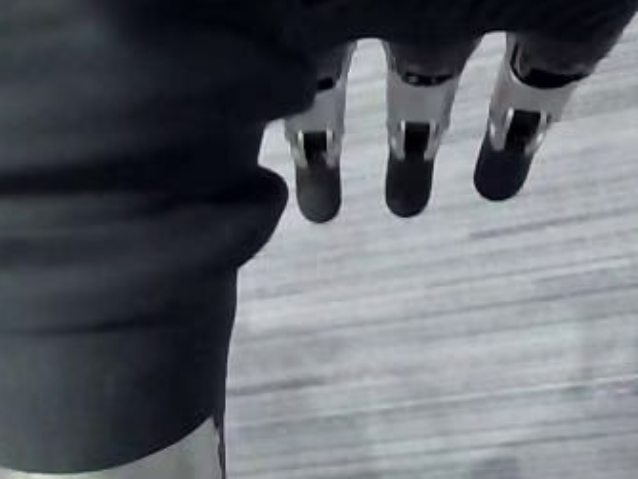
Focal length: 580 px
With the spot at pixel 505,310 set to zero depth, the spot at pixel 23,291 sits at -504 mm.
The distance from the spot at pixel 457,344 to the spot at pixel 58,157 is 539 mm.
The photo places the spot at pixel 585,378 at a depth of 513 mm.
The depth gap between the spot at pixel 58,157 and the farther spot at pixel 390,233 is 575 mm.
